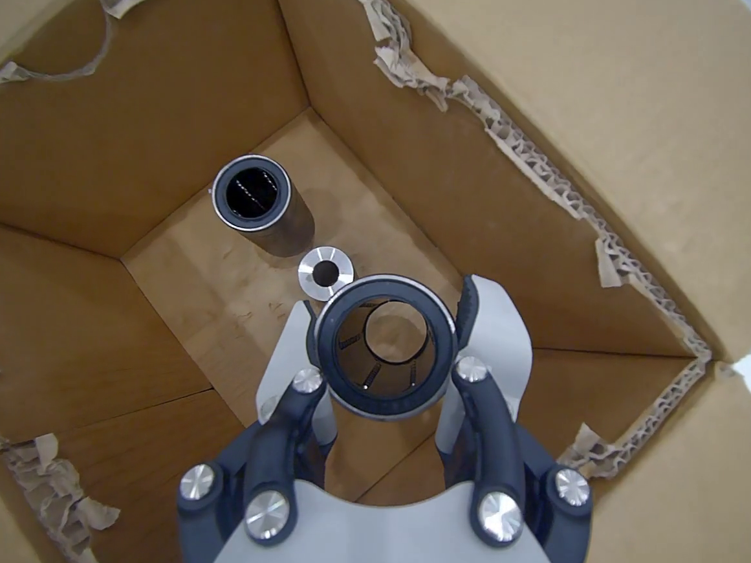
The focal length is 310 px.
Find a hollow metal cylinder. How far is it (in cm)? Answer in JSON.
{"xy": [257, 200], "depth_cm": 21.9}
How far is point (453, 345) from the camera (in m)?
0.100
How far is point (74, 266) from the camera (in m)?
0.204
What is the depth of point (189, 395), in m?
0.218
